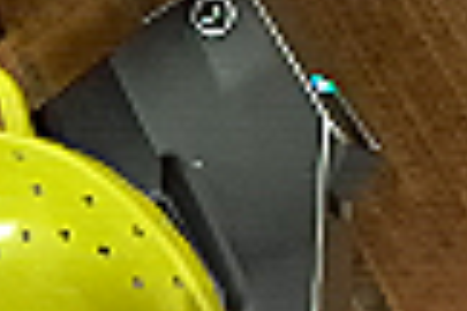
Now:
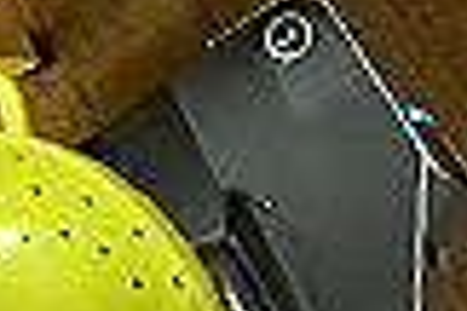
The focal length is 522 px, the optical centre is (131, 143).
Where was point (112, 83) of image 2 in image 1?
[59, 57]
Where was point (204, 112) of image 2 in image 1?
[141, 83]
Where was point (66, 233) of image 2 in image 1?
moved
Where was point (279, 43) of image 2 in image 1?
[205, 20]
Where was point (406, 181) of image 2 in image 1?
[311, 145]
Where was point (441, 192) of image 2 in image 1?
[340, 154]
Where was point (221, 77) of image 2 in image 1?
[155, 52]
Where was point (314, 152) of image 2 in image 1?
[235, 119]
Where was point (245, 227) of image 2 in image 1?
[177, 188]
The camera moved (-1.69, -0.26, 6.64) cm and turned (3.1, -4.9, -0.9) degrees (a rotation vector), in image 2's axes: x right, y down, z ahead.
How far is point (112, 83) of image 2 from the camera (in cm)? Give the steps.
In image 1: (59, 57)
Lens distortion: small
With the camera's turn undone = (59, 57) rotated by (-3.1, 4.9, 0.9) degrees = (106, 86)
Parallax in x = 106 − 112 = -6 px, too small to triangulate
Depth by eye ≈ 110.9 cm
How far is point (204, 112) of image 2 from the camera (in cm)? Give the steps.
In image 1: (141, 83)
Lens distortion: small
With the camera's turn undone = (141, 83) rotated by (-3.1, 4.9, 0.9) degrees = (186, 112)
Parallax in x = 186 − 204 = -18 px
Pixels from centre = 186 − 131 = 55 px
Depth = (focal length × move right − pixels from centre × move ahead) ÷ parallax = (522 × (-1.69) − 55 × 6.64) ÷ (-18) = (-882.18 − 365.2) ÷ (-18) = -1247.38 ÷ (-18) = 69.3 cm
